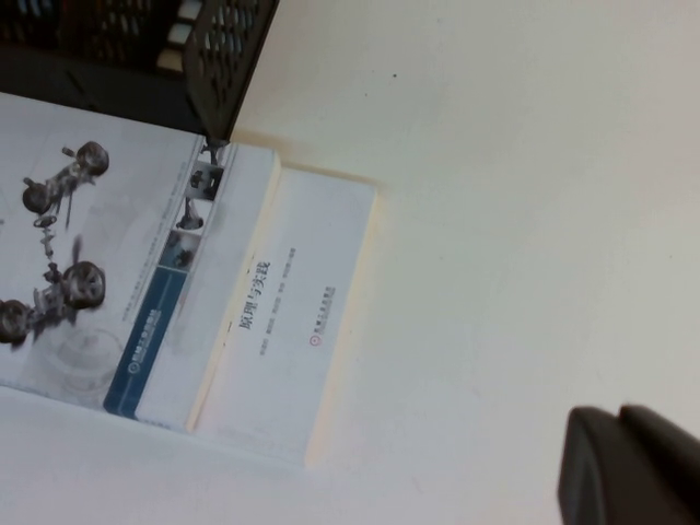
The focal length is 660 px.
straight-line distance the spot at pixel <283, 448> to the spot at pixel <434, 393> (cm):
9.8
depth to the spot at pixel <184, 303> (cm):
42.6
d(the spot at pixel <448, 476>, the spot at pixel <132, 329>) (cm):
21.4
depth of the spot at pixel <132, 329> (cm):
41.7
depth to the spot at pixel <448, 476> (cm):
39.6
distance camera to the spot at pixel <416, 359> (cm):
42.0
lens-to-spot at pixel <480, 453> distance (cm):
40.0
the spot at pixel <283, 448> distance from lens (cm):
39.8
